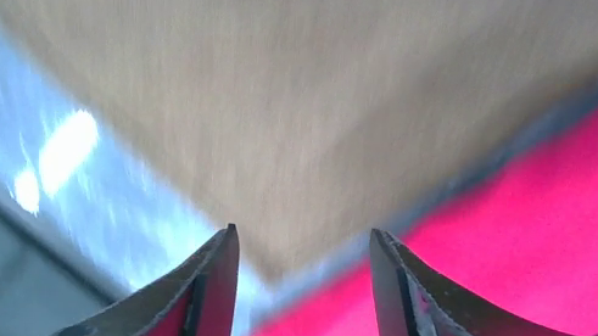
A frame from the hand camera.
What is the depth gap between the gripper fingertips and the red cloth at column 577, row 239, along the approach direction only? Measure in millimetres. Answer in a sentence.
The forward distance from the fingertips along the gripper's pointing direction to the red cloth at column 577, row 239 is 10 mm.
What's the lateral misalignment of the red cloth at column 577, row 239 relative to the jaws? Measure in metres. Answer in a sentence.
The left-right offset of the red cloth at column 577, row 239 with respect to the end effector is 0.098 m right.
